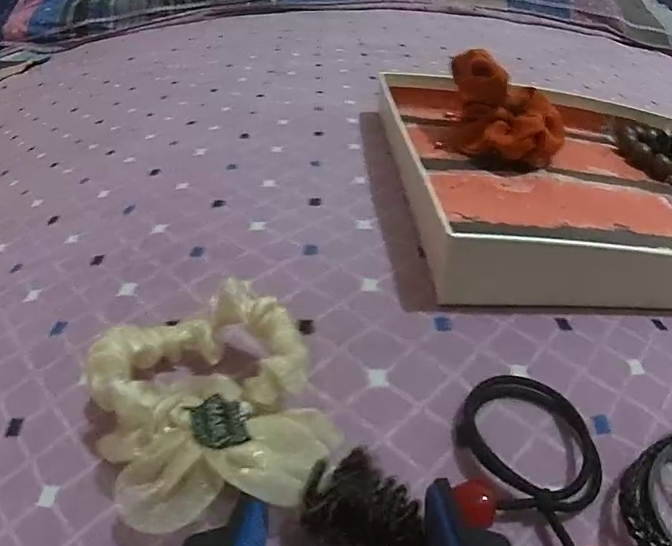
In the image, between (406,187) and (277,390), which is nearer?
(277,390)

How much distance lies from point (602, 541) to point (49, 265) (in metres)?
0.273

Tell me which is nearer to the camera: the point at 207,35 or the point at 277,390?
the point at 277,390

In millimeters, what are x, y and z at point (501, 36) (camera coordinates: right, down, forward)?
(275, -419, 736)

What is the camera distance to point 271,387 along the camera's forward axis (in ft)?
0.435

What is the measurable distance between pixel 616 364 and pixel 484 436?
0.233ft

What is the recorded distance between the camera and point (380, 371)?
0.170 meters

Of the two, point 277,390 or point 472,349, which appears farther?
point 472,349

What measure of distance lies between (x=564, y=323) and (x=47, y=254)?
261 mm

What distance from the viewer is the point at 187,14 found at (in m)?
0.916

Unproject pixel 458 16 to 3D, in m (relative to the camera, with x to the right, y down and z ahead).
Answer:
(0.248, -0.550, 0.902)

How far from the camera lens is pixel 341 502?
0.359 feet

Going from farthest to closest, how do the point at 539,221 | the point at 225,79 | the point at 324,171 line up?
the point at 225,79, the point at 324,171, the point at 539,221

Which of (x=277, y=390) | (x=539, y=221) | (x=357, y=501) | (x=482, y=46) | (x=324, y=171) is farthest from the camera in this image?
(x=482, y=46)

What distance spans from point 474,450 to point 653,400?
0.271 ft

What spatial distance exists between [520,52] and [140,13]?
789mm

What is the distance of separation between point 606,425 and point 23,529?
202 millimetres

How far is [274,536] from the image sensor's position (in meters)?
0.117

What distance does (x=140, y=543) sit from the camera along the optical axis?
11.4 centimetres

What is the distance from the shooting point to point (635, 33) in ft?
3.152

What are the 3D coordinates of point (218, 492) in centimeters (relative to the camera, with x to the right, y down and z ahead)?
(-3.1, 5.6, 11.5)

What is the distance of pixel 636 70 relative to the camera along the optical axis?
68.3cm

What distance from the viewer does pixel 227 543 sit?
0.083 meters
